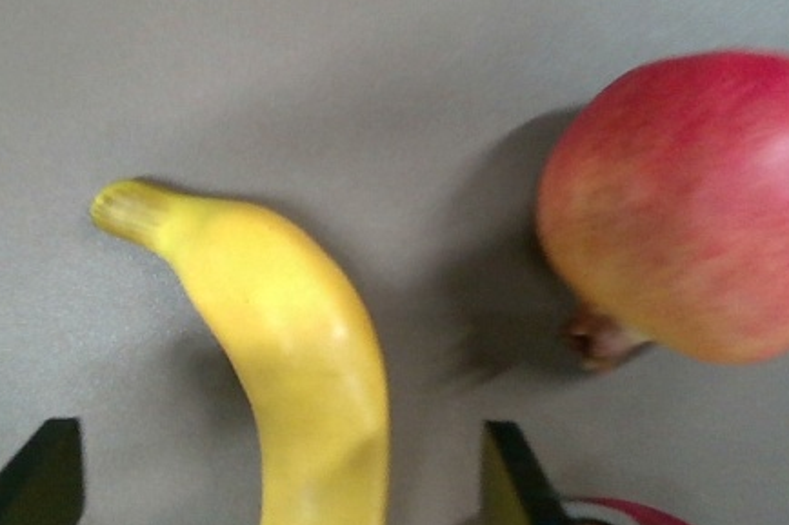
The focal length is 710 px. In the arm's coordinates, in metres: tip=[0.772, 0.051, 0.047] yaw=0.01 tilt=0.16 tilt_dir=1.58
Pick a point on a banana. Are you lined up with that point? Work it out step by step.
Banana: pixel (289, 322)
Where the gripper would land: (284, 446)
Offset right in the picture ≈ 0.001 m
Offset up in the picture ≈ 0.031 m
Picture right, in the arm's axes = (cos(yaw), sin(yaw)) = (cos(0.01), sin(0.01)) = (1.000, 0.010)
Picture up, in the arm's axes = (-sin(yaw), cos(yaw)) = (-0.010, 1.000)
Move = offset right × picture right + offset up × picture up = 0.001 × (1.000, 0.010) + 0.031 × (-0.010, 1.000) = (0.001, 0.031) m
Goal = tip + move = (0.772, 0.051) + (0.001, 0.031) = (0.773, 0.082) m
Length of the move = √(0.001² + 0.031²) = 0.031 m
Lined up (within 0.02 m)? 0.031 ≥ 0.02, so no
